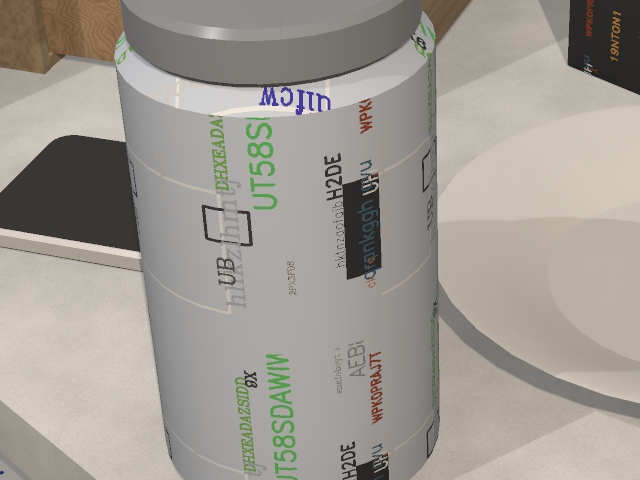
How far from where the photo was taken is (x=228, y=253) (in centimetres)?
38.7

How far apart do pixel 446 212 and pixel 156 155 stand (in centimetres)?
17.0

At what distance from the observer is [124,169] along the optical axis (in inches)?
23.27

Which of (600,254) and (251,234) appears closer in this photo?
(251,234)

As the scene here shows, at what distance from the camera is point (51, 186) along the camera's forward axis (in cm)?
58.3

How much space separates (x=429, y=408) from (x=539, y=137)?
16.4cm

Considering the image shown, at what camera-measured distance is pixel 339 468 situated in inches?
16.68

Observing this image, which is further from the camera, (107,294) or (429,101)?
(107,294)

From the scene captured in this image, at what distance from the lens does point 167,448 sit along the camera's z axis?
468mm

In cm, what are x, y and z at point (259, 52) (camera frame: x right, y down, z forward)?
(-1.4, -4.3, 35.8)

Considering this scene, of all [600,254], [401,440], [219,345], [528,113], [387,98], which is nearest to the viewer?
[387,98]

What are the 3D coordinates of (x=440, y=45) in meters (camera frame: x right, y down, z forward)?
(0.052, -0.085, 0.684)

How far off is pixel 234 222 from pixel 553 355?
5.21 inches

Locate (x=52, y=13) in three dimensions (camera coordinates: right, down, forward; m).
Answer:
(-0.114, -0.097, 0.673)

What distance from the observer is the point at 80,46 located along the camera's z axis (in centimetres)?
67.7

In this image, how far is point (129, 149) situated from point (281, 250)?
0.05m

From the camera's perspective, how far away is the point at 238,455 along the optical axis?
0.42m

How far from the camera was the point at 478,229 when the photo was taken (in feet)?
1.74

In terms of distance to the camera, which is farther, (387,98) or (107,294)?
(107,294)

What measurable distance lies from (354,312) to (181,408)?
0.205 ft

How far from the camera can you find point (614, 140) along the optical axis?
1.891ft

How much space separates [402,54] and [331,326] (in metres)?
0.07

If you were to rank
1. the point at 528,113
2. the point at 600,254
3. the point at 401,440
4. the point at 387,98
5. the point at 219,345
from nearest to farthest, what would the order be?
the point at 387,98 < the point at 219,345 < the point at 401,440 < the point at 600,254 < the point at 528,113
